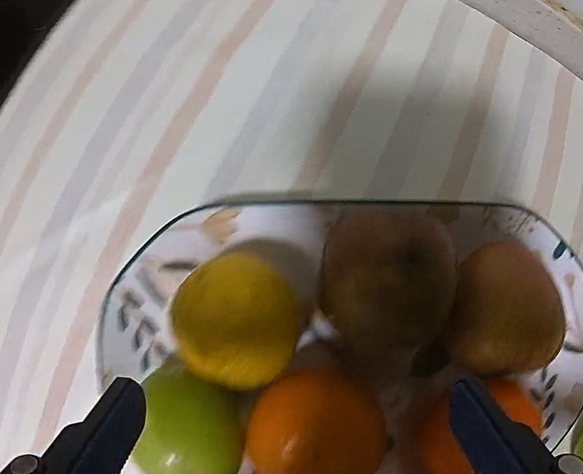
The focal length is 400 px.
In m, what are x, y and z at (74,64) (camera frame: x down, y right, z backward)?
(-0.124, -0.151, -0.235)

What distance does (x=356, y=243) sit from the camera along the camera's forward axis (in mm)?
155

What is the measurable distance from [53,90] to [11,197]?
7.9cm

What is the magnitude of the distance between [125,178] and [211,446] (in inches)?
6.16

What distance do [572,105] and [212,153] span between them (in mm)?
267

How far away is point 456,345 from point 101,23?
306mm

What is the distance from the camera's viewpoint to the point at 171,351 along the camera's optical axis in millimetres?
197

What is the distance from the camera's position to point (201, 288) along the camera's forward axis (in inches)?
6.22

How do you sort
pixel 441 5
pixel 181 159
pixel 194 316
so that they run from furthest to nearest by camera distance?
pixel 441 5
pixel 181 159
pixel 194 316

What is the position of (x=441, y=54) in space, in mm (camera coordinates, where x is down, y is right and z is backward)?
(-127, 102, -243)

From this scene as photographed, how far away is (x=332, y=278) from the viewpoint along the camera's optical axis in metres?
0.158

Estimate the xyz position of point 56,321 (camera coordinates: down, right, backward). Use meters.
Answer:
(0.048, -0.141, -0.207)

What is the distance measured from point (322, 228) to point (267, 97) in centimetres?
9.2

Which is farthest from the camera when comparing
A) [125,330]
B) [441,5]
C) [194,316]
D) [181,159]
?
[441,5]

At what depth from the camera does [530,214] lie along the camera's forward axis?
7.71 inches

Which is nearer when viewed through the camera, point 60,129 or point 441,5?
point 60,129

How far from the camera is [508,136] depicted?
23.5cm

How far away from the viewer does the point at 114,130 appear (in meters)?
0.227

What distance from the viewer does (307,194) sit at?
0.223 m

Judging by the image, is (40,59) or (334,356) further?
(40,59)

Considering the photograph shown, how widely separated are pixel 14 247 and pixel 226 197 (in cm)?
14.3

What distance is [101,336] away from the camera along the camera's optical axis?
0.587 feet

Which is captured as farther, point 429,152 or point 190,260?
point 429,152
